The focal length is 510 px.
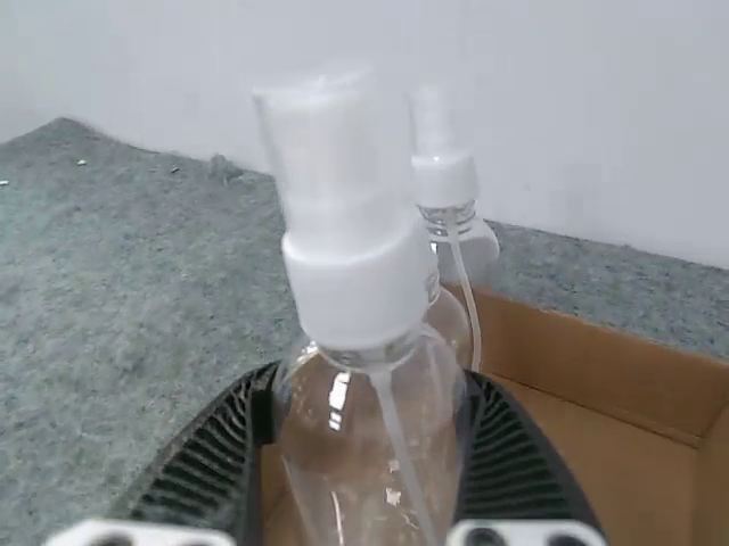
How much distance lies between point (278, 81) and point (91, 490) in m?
0.310

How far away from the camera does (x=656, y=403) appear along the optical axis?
8.57 inches

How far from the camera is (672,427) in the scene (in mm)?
221

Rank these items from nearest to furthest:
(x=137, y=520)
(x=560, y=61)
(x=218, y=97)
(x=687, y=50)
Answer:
1. (x=137, y=520)
2. (x=687, y=50)
3. (x=560, y=61)
4. (x=218, y=97)

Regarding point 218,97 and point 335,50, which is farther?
point 218,97

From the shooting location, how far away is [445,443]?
0.105 m

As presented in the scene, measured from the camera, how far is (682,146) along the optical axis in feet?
0.970

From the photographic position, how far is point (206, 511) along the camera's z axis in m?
0.076

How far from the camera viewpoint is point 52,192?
45.1 cm

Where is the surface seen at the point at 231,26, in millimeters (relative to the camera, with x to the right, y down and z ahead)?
(-111, -191, 398)

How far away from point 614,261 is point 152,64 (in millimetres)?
416

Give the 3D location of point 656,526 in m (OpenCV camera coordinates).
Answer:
(0.107, 0.096, 0.195)

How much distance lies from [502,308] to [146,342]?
7.81 inches

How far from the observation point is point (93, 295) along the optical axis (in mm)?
333

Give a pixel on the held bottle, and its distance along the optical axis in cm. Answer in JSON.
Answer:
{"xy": [370, 422], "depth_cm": 10.0}

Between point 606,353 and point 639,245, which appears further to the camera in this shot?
point 639,245

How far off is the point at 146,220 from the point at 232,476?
1.207 feet

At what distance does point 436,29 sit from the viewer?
0.325 meters
